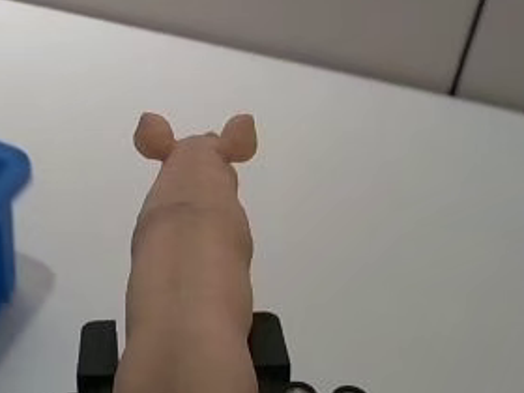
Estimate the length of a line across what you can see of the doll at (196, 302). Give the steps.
Physical span ≈ 2.8 cm
Endpoints: (126, 302), (251, 302)
Span in the image = 251 − 126 = 125 px
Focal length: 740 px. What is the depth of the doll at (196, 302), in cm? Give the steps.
Depth = focal length × physical span ÷ span in the image = 740 × 2.8 ÷ 125 = 16.6 cm
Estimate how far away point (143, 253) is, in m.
0.171
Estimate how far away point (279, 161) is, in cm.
43.8
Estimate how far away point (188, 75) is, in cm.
51.5
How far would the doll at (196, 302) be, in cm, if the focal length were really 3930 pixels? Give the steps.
Depth = focal length × physical span ÷ span in the image = 3930 × 2.8 ÷ 125 = 88.0 cm
